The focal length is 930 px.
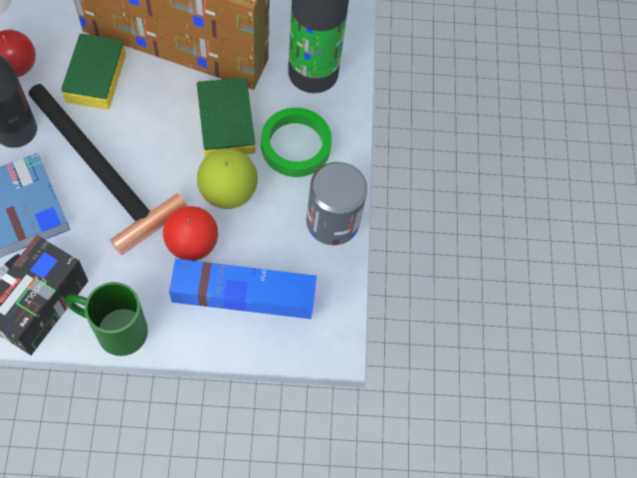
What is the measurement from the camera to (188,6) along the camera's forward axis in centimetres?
124.2

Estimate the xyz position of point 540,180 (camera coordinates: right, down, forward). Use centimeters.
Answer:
(54.9, -14.4, 229.8)

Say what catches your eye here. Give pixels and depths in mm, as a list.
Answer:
- box [37, 293]: 1147 mm
- mug [112, 315]: 1212 mm

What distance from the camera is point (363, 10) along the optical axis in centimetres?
144.1

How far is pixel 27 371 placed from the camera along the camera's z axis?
6.649 feet

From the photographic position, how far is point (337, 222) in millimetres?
1204

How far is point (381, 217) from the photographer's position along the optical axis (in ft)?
7.318

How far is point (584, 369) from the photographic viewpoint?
210.5cm

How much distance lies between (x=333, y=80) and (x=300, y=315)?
1.204ft

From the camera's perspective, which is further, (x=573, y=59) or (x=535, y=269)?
(x=573, y=59)

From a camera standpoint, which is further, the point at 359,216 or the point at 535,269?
the point at 535,269

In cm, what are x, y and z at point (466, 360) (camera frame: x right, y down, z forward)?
(33.3, 27.4, 209.7)

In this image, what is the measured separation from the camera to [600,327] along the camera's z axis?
215.0 cm

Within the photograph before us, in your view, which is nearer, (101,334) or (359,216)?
(101,334)

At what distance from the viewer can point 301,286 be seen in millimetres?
1206

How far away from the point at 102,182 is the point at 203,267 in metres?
0.209

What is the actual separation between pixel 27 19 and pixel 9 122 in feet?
0.751

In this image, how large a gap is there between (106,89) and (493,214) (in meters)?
1.191
